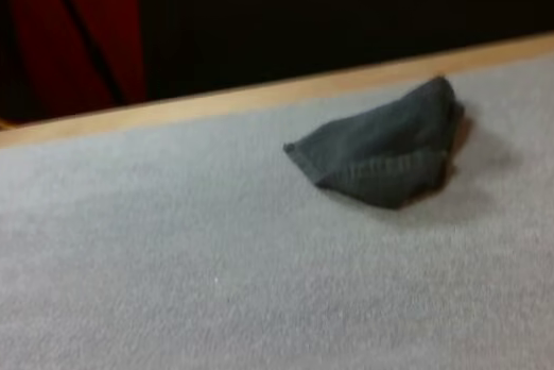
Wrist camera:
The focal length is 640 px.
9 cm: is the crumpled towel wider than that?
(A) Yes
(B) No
(A) Yes
